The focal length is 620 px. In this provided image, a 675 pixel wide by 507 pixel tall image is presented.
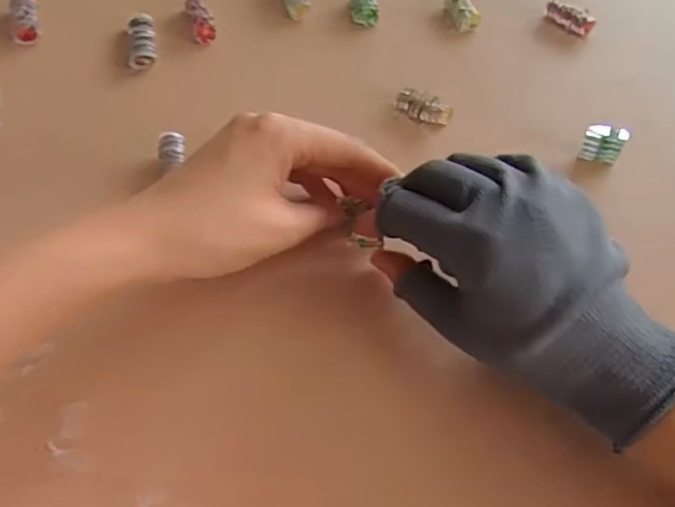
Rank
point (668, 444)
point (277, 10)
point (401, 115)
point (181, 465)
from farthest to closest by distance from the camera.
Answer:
point (277, 10) > point (401, 115) > point (181, 465) > point (668, 444)

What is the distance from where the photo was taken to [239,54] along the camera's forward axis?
0.41 meters

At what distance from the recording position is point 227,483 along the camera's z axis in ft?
0.90

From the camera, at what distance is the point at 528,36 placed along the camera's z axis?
1.417ft

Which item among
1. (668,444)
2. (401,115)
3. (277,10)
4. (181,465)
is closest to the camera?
(668,444)

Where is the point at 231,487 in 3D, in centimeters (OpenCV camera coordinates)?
(-4.7, 10.4, 27.3)

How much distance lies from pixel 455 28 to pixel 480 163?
0.19 metres

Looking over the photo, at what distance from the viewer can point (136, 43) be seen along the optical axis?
1.314 ft

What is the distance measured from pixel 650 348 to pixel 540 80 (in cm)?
23.3

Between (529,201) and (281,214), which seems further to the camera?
(281,214)

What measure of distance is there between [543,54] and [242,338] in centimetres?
28.6

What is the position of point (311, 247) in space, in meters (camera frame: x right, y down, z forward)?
(-0.013, -0.003, 0.321)

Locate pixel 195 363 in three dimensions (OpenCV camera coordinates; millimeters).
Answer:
(-67, 52, 290)

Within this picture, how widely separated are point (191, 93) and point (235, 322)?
16.4 cm

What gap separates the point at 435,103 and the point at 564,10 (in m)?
0.14

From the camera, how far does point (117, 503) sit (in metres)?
0.25

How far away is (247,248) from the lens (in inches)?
10.62

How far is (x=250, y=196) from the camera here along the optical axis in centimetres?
26.5

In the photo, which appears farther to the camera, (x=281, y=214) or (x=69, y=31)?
(x=69, y=31)

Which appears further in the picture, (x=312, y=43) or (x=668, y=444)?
(x=312, y=43)

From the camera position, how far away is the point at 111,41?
40.9 cm

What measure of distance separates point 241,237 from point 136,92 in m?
0.18

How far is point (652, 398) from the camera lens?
0.778 ft
